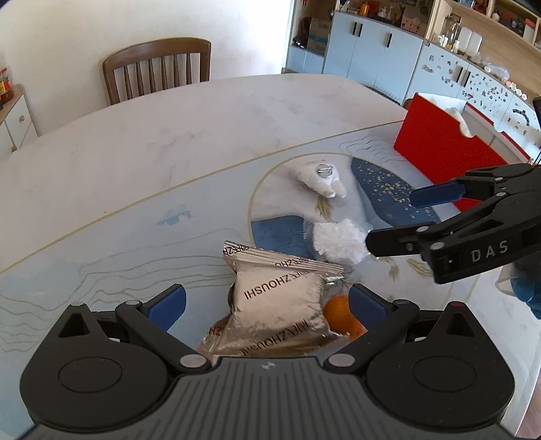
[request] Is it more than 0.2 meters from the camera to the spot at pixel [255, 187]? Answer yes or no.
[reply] Yes.
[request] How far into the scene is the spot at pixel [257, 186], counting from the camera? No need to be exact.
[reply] About 0.28 meters.
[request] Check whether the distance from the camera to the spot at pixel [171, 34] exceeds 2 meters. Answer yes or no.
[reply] No.
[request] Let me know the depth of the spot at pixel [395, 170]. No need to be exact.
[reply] The depth is 0.34 meters.
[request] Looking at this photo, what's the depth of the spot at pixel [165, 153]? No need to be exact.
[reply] Roughly 0.31 meters from the viewpoint.
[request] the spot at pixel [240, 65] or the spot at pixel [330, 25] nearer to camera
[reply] Should be the spot at pixel [240, 65].
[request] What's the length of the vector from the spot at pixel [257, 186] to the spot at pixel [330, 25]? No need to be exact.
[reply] It's about 2.60 meters.
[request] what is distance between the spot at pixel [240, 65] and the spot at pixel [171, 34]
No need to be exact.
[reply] Just about 0.39 meters.
